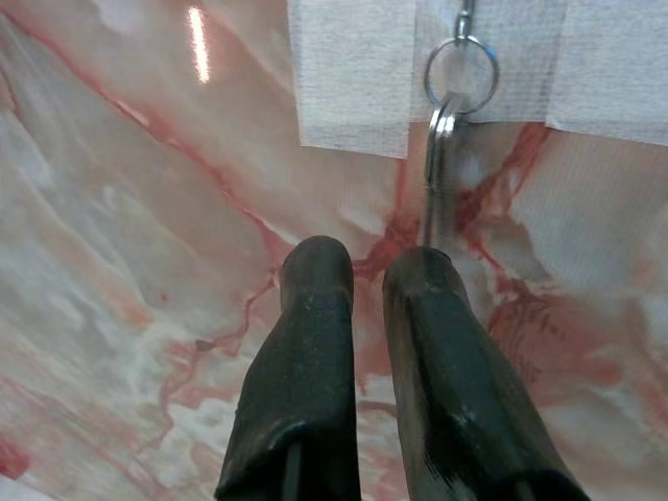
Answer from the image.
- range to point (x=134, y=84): 5.6 inches
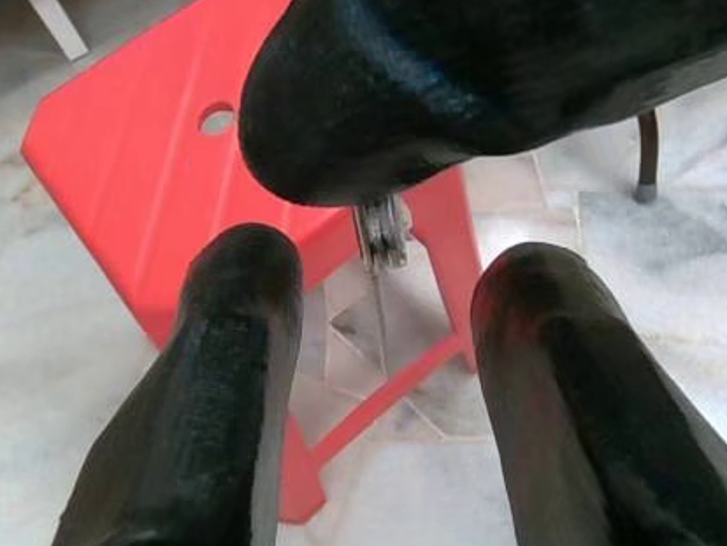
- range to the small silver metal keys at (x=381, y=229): 3.8 inches
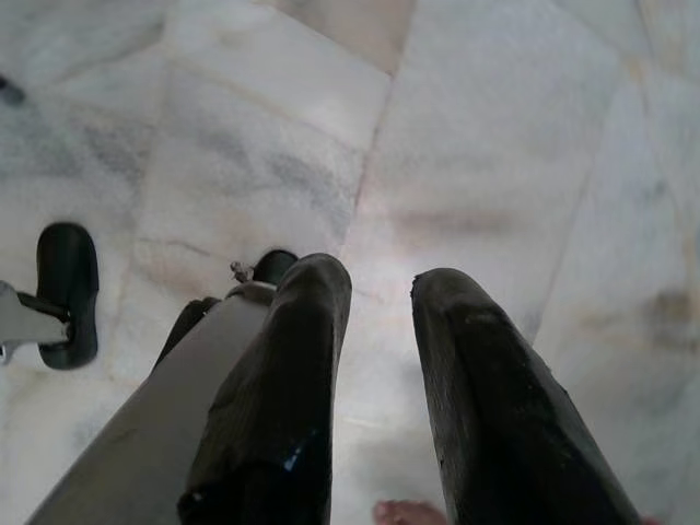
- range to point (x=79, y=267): 23.5 inches
